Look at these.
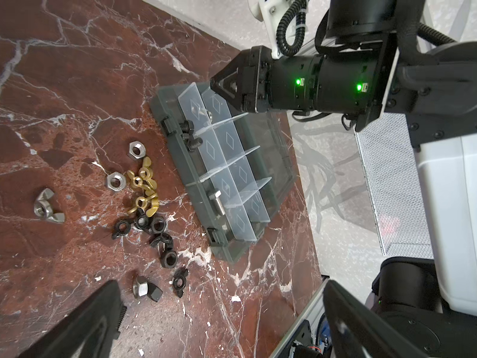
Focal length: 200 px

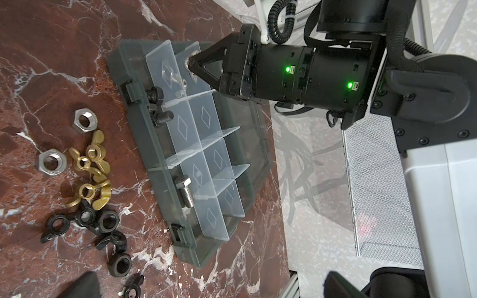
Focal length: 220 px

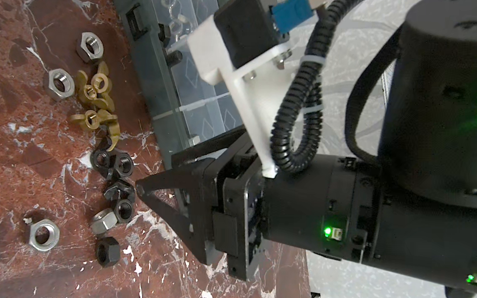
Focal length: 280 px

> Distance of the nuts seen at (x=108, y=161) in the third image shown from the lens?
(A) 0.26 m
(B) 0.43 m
A
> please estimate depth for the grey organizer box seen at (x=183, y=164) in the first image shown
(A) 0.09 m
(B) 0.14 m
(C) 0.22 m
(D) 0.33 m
D
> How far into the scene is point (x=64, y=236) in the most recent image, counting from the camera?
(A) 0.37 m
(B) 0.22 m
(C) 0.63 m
B
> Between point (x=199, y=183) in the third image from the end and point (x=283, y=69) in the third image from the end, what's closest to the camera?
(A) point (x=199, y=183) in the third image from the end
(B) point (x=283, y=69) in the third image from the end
B
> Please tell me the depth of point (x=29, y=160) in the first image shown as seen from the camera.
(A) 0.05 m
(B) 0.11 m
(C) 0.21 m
C
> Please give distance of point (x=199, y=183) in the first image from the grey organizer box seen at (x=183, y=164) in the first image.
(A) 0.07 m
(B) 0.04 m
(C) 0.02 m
B
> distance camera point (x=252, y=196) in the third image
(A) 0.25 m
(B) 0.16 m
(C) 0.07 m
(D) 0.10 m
B
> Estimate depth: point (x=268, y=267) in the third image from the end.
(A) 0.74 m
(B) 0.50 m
B
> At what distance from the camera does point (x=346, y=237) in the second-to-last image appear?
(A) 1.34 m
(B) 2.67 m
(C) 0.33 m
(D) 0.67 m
D
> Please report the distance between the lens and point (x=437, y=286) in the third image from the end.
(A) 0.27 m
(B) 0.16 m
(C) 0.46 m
A
